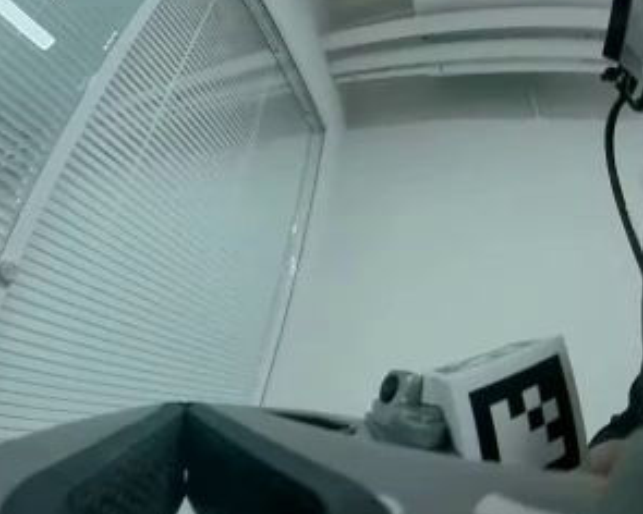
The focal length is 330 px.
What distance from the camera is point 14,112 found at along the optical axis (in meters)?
0.30

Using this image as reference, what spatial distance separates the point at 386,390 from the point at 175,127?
664 mm

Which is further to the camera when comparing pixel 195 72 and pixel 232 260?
pixel 232 260

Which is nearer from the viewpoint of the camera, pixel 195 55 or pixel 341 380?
pixel 195 55

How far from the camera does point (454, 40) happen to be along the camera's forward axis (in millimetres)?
1666

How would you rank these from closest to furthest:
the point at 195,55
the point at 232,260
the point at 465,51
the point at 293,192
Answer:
the point at 195,55
the point at 232,260
the point at 293,192
the point at 465,51

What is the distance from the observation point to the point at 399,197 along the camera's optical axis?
1.70 m

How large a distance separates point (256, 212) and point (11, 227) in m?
0.72

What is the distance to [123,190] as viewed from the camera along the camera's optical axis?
0.51m

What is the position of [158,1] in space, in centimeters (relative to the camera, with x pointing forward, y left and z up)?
(53.3, 30.0, 56.0)

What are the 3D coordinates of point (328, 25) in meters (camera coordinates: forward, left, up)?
(1.590, -0.115, 1.211)

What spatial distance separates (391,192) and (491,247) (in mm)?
528

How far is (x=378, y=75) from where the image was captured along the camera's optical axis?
69.57 inches

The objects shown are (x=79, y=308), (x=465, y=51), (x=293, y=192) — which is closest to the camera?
(x=79, y=308)

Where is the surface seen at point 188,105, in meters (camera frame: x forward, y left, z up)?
(0.666, 0.282, 0.353)

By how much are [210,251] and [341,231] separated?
3.079 feet

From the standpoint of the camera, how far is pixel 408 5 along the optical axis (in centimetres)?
177.4

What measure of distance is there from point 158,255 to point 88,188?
0.700ft

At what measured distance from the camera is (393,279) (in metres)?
1.52

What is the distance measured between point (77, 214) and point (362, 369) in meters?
1.21

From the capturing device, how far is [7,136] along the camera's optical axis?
0.975 ft

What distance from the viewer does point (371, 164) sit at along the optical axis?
180.4 cm
